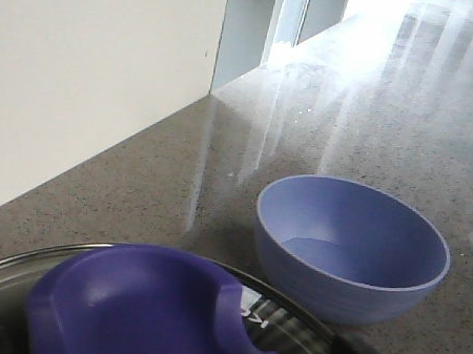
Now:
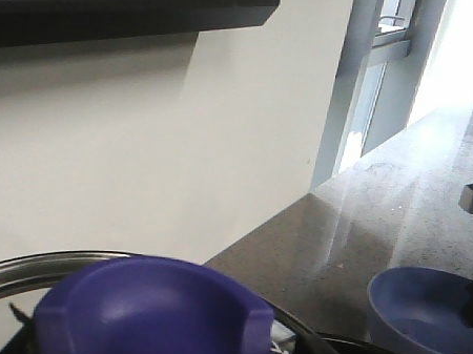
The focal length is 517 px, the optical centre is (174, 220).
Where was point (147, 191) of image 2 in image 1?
out of view
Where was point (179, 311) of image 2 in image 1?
moved
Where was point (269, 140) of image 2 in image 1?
[147, 15]
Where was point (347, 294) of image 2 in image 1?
[234, 209]
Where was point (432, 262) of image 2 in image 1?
[338, 172]
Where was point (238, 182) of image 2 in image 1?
[103, 68]
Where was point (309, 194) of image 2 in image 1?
[209, 95]
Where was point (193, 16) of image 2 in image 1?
out of view
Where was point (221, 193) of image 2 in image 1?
[77, 81]
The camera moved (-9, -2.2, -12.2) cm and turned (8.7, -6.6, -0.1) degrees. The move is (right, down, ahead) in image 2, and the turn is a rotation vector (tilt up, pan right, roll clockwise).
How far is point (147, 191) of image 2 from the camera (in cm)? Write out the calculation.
Match in image 1: out of view, so can't triangulate
Estimated depth ≈ 49.7 cm
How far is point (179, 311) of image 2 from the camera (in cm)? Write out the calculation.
Match in image 1: it moved, so can't triangulate
Estimated depth ≈ 12.2 cm
